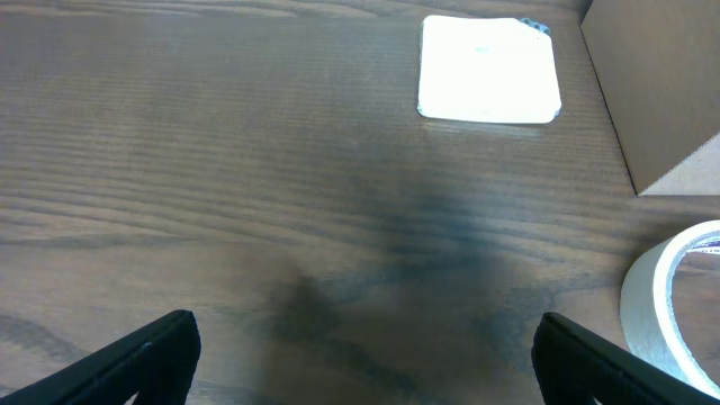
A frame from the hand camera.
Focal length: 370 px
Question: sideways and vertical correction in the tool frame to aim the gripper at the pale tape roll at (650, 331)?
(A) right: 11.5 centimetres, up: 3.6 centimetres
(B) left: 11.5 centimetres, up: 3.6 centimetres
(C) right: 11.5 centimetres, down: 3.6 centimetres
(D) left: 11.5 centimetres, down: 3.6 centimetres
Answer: C

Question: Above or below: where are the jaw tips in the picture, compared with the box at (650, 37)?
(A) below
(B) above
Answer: A

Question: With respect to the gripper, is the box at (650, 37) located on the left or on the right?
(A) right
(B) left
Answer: A

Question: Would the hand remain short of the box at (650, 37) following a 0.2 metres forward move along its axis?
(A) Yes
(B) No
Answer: B

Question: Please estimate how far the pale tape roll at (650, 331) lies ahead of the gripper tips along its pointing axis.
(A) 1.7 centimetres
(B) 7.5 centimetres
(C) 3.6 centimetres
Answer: C

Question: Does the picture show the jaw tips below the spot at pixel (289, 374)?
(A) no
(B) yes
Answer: A

